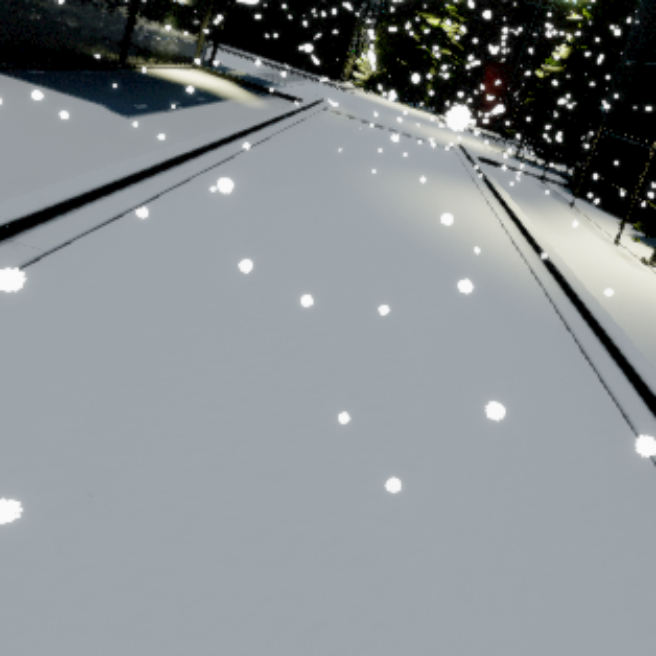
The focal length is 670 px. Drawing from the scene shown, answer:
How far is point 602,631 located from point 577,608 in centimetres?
20

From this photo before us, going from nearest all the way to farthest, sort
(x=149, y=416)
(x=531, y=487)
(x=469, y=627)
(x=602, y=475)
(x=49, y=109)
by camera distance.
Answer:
(x=469, y=627), (x=149, y=416), (x=531, y=487), (x=602, y=475), (x=49, y=109)

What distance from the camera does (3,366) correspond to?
5.46m

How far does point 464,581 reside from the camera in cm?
451

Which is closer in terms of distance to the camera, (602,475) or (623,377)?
(602,475)

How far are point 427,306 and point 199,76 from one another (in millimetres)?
21336

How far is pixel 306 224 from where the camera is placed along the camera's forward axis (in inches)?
445

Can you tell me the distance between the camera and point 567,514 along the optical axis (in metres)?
5.46

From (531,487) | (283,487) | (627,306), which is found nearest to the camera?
(283,487)

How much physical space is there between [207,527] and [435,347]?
4.12m

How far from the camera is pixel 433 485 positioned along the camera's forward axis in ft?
17.7

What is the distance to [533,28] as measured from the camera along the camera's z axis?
50.5 metres

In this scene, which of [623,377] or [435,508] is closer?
[435,508]

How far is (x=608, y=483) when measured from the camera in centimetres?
607

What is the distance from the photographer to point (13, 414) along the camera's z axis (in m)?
4.99

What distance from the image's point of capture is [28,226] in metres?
7.76

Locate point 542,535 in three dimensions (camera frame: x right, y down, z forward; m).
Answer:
(1.64, 1.53, 5.12)

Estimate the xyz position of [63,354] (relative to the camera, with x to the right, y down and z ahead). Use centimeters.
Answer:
(-202, 15, 582)

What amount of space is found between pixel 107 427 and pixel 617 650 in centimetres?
363

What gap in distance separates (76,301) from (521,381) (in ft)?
15.5

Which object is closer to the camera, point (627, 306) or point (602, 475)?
point (602, 475)

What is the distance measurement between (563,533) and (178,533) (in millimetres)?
2816

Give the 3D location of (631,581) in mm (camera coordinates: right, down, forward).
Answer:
(2224, 1813, 4895)
